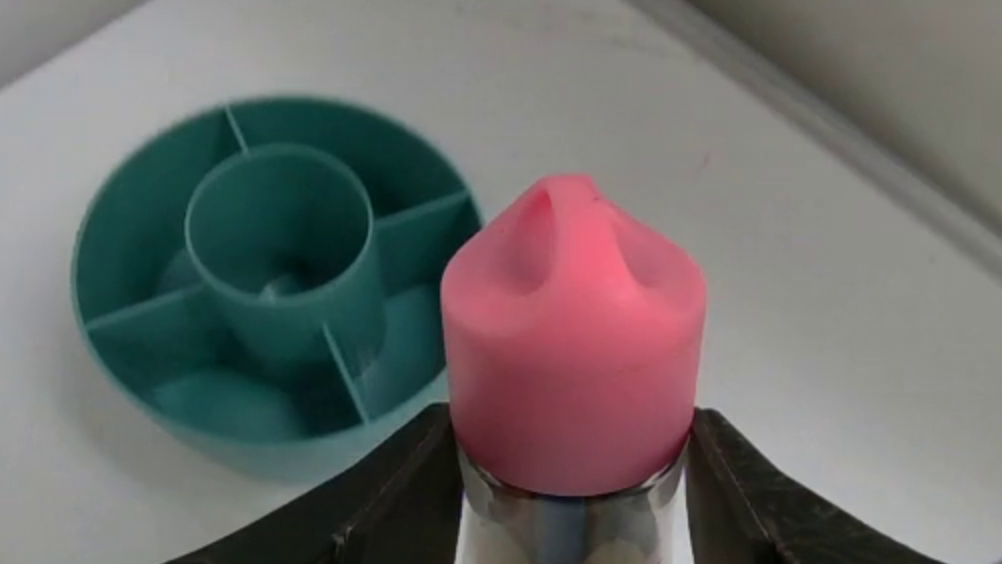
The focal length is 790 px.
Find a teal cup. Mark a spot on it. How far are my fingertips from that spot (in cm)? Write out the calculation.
Where the fingertips would meet: at (574, 424), depth ≈ 14.9 cm
Teal cup: at (283, 249), depth ≈ 31.7 cm
Forward = object depth - fingertip depth = 31.7 - 14.9 = 16.8 cm
Right of the fingertips ≈ -12.5 cm
Down from the fingertips ≈ -5.3 cm
Total distance = sqrt(forward^2 + right^2 + down^2) = sqrt(16.8^2 + (-12.5)^2 + (-5.3)^2) = 21.6 cm
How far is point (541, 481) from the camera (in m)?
0.124
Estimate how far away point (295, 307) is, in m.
0.264
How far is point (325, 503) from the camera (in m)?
0.096
